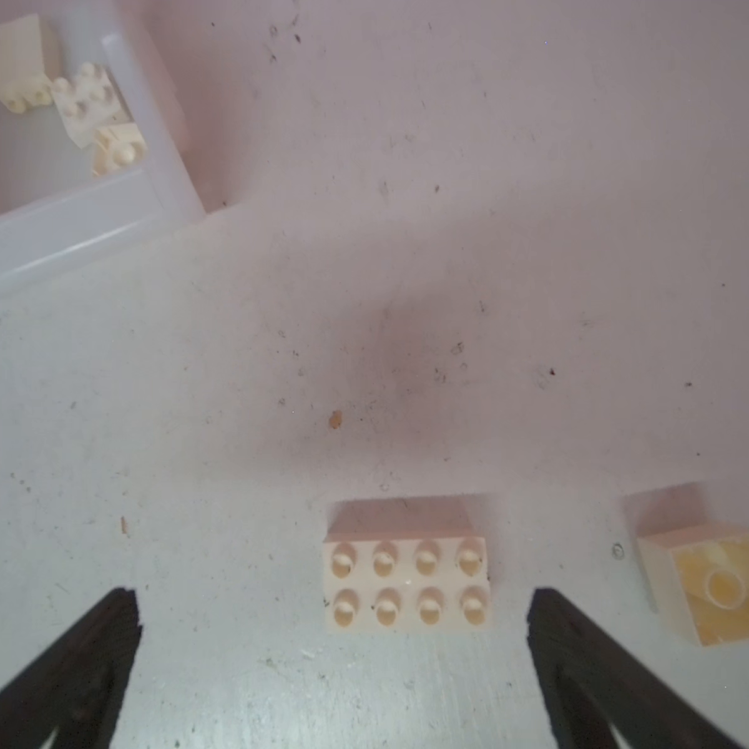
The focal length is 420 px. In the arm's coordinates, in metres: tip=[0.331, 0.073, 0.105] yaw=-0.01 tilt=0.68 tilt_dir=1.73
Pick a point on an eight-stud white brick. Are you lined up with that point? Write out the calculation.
Eight-stud white brick: pixel (406, 584)
Where the gripper would land if lowered straight down: (347, 549)
Gap right in the image ~ 0.023 m
Gap up in the image ~ -0.012 m
Image right, in the arm's axes = (cos(yaw), sin(yaw)) = (cos(-0.01), sin(-0.01)) = (1.000, -0.010)
Image up, in the arm's axes = (-sin(yaw), cos(yaw)) = (0.010, 1.000)
Move = gap right * image right + gap up * image up = 0.023 * (1.000, -0.010) + (-0.012) * (0.010, 1.000) = (0.023, -0.012) m
Goal = tip + move = (0.331, 0.073) + (0.023, -0.012) = (0.354, 0.061) m
Distance to move = sqrt(0.023**2 + (-0.012)**2) = 0.026 m
Lined up (within 0.02 m)? 0.026 >= 0.02, so no
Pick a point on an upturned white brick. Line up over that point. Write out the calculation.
Upturned white brick: pixel (712, 584)
Where the gripper would land if lowered straight down: (347, 549)
Gap right in the image ~ 0.128 m
Gap up in the image ~ -0.008 m
Image right, in the arm's axes = (cos(yaw), sin(yaw)) = (cos(-0.01), sin(-0.01)) = (1.000, -0.010)
Image up, in the arm's axes = (-sin(yaw), cos(yaw)) = (0.010, 1.000)
Move = gap right * image right + gap up * image up = 0.128 * (1.000, -0.010) + (-0.008) * (0.010, 1.000) = (0.128, -0.009) m
Goal = tip + move = (0.331, 0.073) + (0.128, -0.009) = (0.459, 0.064) m
Distance to move = sqrt(0.128**2 + (-0.009)**2) = 0.128 m
Lined up already (within 0.02 m)? 0.128 >= 0.02, so no
